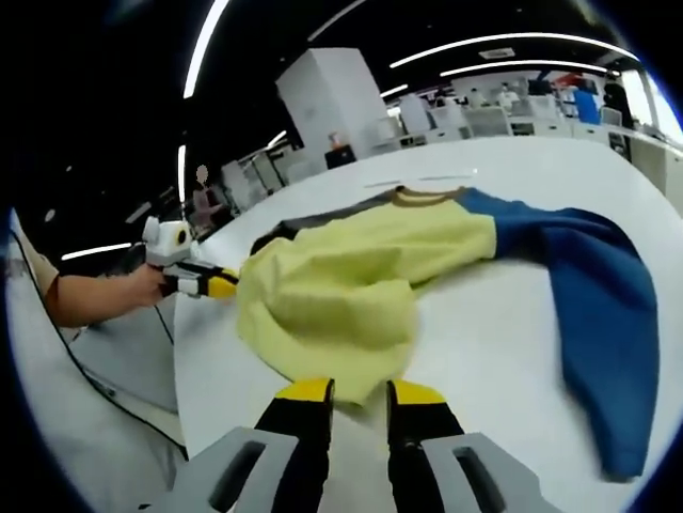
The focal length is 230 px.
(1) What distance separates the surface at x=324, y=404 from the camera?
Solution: 3.1 inches
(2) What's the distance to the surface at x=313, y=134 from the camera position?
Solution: 117.5 inches
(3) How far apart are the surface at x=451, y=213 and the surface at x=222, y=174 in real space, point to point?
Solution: 231.9 inches
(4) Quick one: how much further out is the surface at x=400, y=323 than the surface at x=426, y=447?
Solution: 3.8 inches
